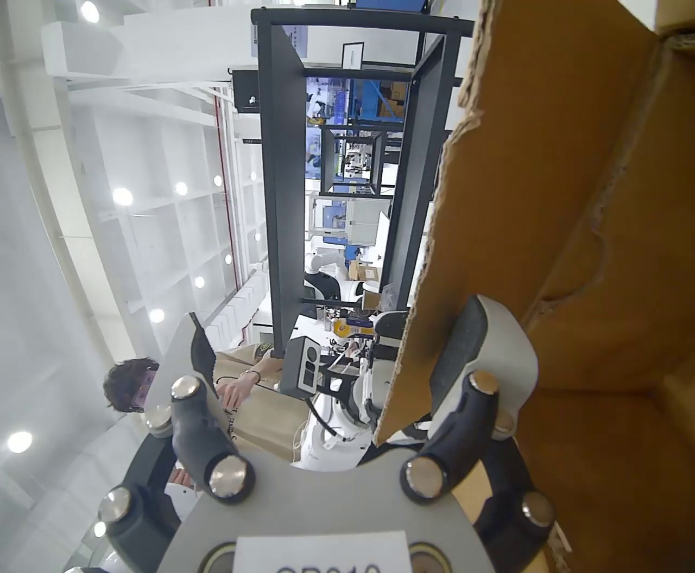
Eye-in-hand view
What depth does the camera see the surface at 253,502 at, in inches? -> The camera is 2.1 in from the surface at 253,502.
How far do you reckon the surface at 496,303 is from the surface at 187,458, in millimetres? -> Around 103 mm, point to point.
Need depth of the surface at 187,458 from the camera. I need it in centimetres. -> It's about 6.1 cm away.
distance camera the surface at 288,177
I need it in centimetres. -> It's about 61.4 cm away.
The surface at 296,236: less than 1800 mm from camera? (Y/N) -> Y
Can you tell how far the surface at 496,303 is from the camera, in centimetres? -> The camera is 9.1 cm from the surface at 496,303.
